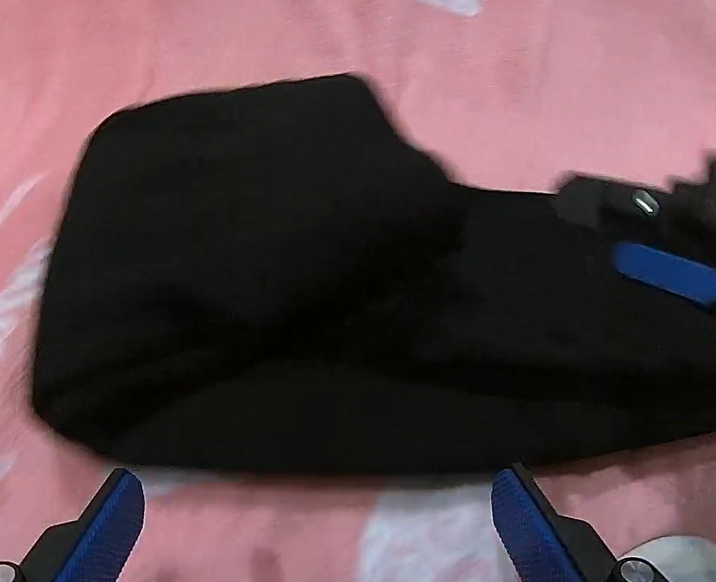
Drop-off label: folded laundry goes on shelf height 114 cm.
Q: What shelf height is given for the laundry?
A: The given shelf height is 114 cm.
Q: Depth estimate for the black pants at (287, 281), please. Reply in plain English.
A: The black pants at (287, 281) sits about 17.7 centimetres away.
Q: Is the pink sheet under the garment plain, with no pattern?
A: No, it has whitish patches.
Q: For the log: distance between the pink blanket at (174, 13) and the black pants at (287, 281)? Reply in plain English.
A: Best guess: 40.0 centimetres.
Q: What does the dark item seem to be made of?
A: It seems to be made of soft fabric.
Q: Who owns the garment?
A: I can't tell who owns it from the photo.
